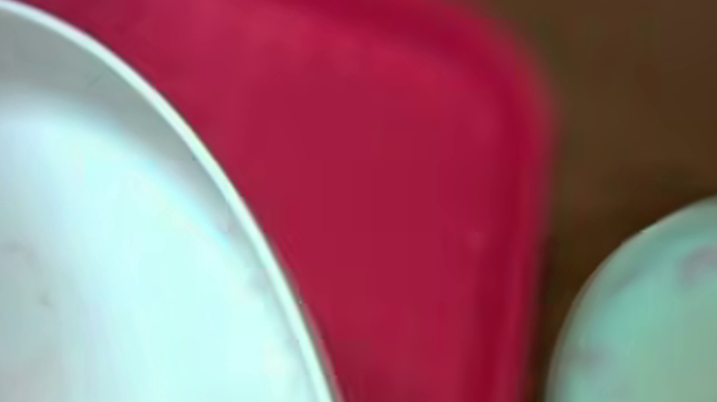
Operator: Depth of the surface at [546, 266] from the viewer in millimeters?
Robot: 284
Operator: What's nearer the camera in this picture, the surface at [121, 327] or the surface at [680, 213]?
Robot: surface at [121, 327]
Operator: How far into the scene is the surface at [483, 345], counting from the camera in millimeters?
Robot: 261
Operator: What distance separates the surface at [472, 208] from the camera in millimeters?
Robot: 283
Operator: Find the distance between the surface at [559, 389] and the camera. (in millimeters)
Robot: 264
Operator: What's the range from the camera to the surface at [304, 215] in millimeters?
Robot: 263
